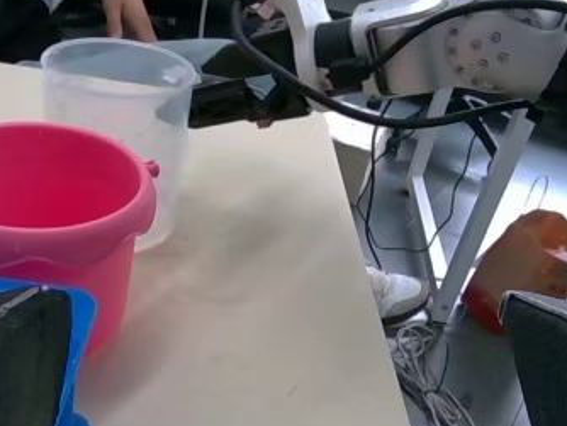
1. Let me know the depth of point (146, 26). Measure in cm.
91.8
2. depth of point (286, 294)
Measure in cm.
38.6
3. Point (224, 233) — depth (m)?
0.419
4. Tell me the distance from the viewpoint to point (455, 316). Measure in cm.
151.6
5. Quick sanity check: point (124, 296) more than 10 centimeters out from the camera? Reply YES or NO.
YES
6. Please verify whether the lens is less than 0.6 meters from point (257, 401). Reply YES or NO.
YES
